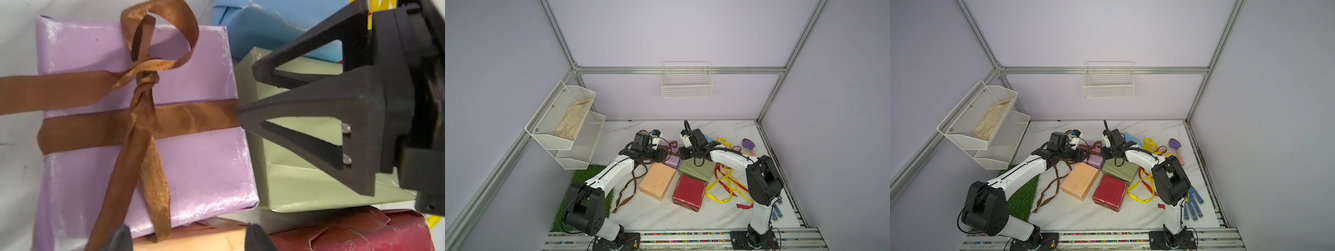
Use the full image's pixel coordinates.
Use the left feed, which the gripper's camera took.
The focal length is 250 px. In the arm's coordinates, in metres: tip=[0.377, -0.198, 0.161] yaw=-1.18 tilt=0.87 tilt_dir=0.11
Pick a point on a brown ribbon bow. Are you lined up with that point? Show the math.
Brown ribbon bow: pixel (146, 80)
Spot straight below the gripper: (161, 223)
Offset right in the picture ≈ -0.016 m
Offset up in the picture ≈ 0.076 m
Picture right, in the arm's axes = (cos(yaw), sin(yaw)) = (cos(-1.18), sin(-1.18)) = (0.381, -0.925)
Picture up, in the arm's axes = (-sin(yaw), cos(yaw)) = (0.925, 0.381)
Move = offset right × picture right + offset up × picture up = -0.016 × (0.381, -0.925) + 0.076 × (0.925, 0.381) = (0.064, 0.044) m
Target = tip + move = (0.377, -0.198) + (0.064, 0.044) = (0.441, -0.154) m
Distance to move = √(0.064² + 0.044²) = 0.078 m
Lined up (within 0.02 m)? 0.078 ≥ 0.02, so no
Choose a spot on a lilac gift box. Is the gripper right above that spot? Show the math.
Lilac gift box: pixel (190, 169)
Spot straight below the gripper: (161, 223)
Offset right in the picture ≈ 0.018 m
Offset up in the picture ≈ 0.029 m
Picture right, in the arm's axes = (cos(yaw), sin(yaw)) = (cos(-1.18), sin(-1.18)) = (0.381, -0.925)
Picture up, in the arm's axes = (-sin(yaw), cos(yaw)) = (0.925, 0.381)
Move = offset right × picture right + offset up × picture up = 0.018 × (0.381, -0.925) + 0.029 × (0.925, 0.381) = (0.034, -0.006) m
Target = tip + move = (0.377, -0.198) + (0.034, -0.006) = (0.411, -0.204) m
Distance to move = √(0.034² + (-0.006)²) = 0.035 m
Lined up (within 0.02 m)? 0.035 ≥ 0.02, so no
